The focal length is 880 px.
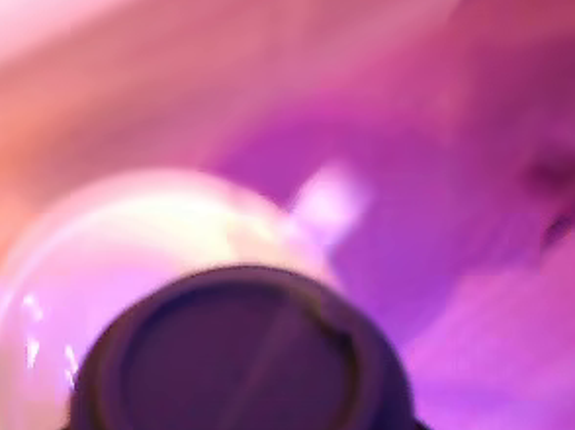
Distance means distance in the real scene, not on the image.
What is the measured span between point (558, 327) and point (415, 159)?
6.6 cm

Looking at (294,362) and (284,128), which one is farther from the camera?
(284,128)

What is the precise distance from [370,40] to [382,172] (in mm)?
45

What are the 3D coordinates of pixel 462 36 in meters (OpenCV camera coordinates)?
(0.057, -0.059, 0.295)

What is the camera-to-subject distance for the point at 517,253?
280 mm

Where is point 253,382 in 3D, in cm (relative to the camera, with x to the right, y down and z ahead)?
(-0.3, 1.5, 7.7)

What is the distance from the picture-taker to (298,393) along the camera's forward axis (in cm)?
7.6

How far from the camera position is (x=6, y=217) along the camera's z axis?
0.258m

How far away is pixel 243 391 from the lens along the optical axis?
0.076m

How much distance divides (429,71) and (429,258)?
6.2cm

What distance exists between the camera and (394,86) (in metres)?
0.288

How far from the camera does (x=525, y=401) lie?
0.882ft

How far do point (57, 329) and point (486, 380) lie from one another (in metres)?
0.126

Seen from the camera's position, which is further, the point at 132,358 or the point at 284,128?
the point at 284,128

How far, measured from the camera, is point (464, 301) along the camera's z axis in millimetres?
274

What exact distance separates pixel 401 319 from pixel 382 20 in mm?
97

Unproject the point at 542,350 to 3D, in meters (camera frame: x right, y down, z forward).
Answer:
(0.075, 0.040, 0.273)

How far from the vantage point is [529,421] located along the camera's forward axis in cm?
26.8

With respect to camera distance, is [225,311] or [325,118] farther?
[325,118]

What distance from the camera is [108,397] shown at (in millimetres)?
74
